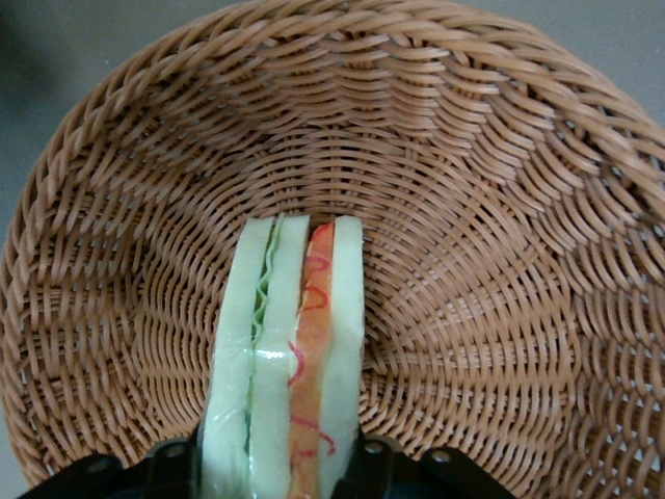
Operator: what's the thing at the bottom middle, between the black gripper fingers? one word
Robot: sandwich
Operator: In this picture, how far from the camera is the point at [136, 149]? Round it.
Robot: Roughly 7in.
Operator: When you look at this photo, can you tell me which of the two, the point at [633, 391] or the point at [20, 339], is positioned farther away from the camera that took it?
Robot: The point at [20, 339] is farther.
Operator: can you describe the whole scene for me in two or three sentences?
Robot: a round brown wicker basket fills most of the view, sitting on a plain grey surface. a black gripper at the bottom edge has a plastic-wrapped sandwich between its fingers, with pale bread, a green wavy layer and an orange-red filling. nothing else is visible in the basket.
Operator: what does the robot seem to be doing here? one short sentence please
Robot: it seems to be picking up or placing a wrapped sandwich in a wicker basket.
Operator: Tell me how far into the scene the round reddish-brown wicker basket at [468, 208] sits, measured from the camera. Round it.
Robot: It's roughly 7in from the lens.
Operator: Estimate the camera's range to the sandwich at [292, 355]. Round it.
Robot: Maybe 5in.
